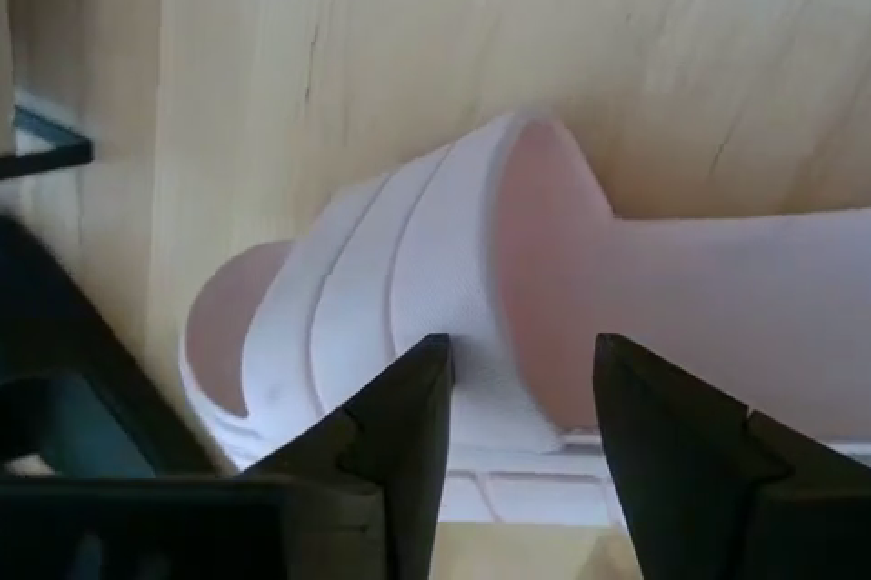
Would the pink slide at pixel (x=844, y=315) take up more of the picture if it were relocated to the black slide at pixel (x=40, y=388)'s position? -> No.
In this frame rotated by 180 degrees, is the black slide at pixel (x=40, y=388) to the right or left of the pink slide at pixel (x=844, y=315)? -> Right.
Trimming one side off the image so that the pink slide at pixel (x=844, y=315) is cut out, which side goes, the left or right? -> Right.
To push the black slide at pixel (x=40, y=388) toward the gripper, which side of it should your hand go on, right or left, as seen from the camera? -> Left.
